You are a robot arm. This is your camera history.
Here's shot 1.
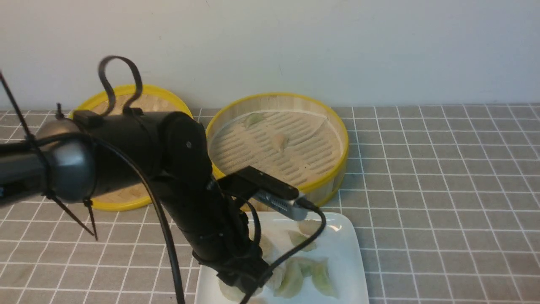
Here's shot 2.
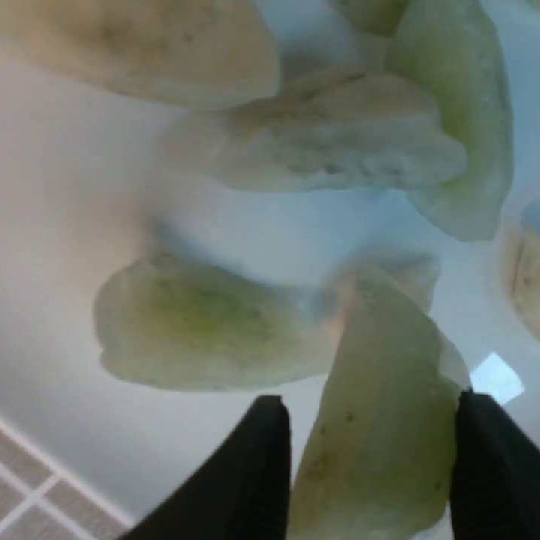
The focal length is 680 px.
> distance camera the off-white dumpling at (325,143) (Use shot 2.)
5.9 inches
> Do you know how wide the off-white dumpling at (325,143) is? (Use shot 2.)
1.1 inches
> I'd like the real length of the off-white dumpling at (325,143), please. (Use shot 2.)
2.5 inches
